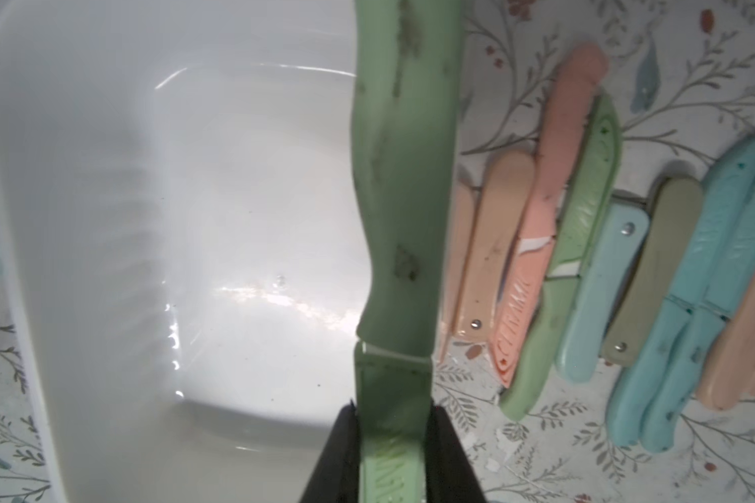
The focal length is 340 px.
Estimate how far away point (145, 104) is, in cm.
16.8
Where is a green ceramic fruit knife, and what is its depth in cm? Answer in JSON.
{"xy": [591, 185], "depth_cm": 17.0}
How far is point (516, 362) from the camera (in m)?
0.195
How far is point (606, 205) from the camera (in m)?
0.172
